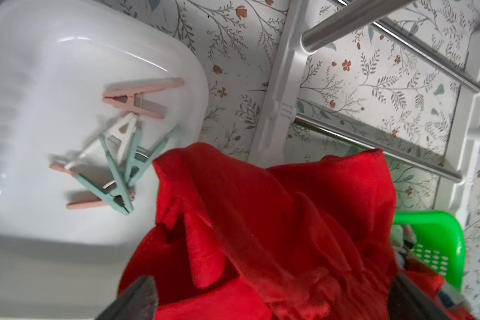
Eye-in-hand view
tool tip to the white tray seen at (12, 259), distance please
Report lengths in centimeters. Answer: ~28.3 centimeters
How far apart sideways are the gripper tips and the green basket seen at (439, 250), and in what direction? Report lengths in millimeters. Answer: Right: 251 millimeters
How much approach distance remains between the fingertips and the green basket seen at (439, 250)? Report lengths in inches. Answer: ~8.4 inches
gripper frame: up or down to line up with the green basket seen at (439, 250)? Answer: Down
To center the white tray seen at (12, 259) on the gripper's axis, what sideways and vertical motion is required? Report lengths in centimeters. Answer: Left: 23.8 centimeters / down: 11.1 centimeters
